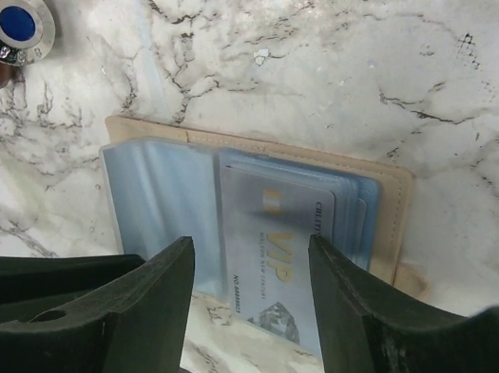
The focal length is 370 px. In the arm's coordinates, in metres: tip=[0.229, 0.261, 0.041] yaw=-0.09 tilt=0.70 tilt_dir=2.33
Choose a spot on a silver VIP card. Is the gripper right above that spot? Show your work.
Silver VIP card: pixel (278, 251)
Going straight down, the gripper lands at: (272, 228)
Offset right in the image: about 0.003 m
Offset up in the image: about -0.012 m
Image right, in the arm's axes = (cos(yaw), sin(yaw)) = (cos(-0.09), sin(-0.09)) = (0.996, -0.090)
Image up, in the arm's axes = (-sin(yaw), cos(yaw)) = (0.090, 0.996)
Move = offset right * image right + offset up * image up = 0.003 * (0.996, -0.090) + (-0.012) * (0.090, 0.996) = (0.002, -0.012) m
Target = tip + move = (0.229, 0.261) + (0.002, -0.012) = (0.231, 0.249) m
Length of the move = sqrt(0.002^2 + (-0.012)^2) = 0.012 m
Lined up (within 0.02 m)? 0.012 < 0.02, so yes
